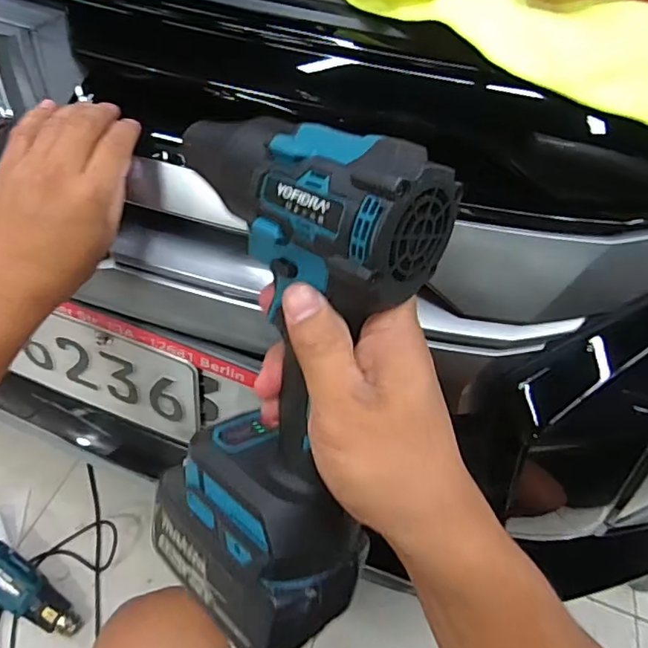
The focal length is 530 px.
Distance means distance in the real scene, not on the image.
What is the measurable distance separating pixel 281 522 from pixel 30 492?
106.0 cm

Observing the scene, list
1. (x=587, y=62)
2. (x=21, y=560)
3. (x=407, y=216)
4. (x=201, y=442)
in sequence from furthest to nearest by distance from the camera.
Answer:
(x=21, y=560)
(x=587, y=62)
(x=201, y=442)
(x=407, y=216)

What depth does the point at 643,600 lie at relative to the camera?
1.144 meters

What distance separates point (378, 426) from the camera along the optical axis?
212mm

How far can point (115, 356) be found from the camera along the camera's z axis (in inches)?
17.74

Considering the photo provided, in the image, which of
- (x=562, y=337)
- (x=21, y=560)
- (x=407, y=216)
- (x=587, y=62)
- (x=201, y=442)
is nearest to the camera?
(x=407, y=216)

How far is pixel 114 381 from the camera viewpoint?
1.585 feet

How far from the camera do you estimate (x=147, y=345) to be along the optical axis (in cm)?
42.5

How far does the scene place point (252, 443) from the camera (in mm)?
286

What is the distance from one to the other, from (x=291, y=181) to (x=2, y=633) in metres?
1.094

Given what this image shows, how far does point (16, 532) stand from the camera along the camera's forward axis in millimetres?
1046

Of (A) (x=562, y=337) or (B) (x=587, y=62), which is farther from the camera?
(A) (x=562, y=337)

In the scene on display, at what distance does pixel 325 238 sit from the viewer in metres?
0.216

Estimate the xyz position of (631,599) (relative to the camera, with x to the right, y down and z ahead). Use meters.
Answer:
(0.599, 0.536, 1.133)

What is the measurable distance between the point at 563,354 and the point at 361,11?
0.280 m

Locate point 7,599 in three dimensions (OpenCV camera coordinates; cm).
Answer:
(-55.9, 47.9, 93.4)

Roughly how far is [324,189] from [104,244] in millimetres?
196

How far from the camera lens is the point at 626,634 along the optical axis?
1.114 metres

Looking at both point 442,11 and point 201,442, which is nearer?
point 201,442

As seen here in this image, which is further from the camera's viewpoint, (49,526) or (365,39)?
(49,526)

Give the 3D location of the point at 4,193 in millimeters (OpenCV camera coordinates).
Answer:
(-195, -80, 307)

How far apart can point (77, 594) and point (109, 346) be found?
0.799 m

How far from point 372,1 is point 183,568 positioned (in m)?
0.375
